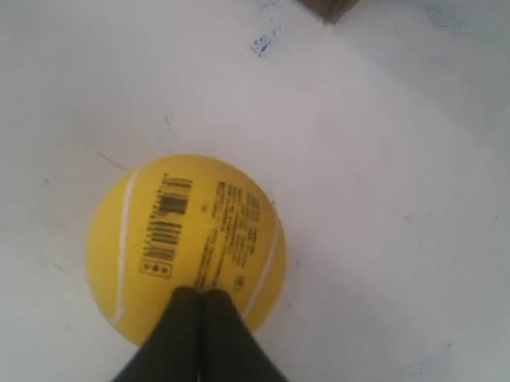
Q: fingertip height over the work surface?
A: The drop is 5.0 centimeters.
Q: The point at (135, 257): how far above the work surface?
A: It's 3.9 centimeters up.
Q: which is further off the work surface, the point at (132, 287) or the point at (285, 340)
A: The point at (132, 287) is higher.
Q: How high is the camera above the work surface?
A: It's 16.7 centimeters up.
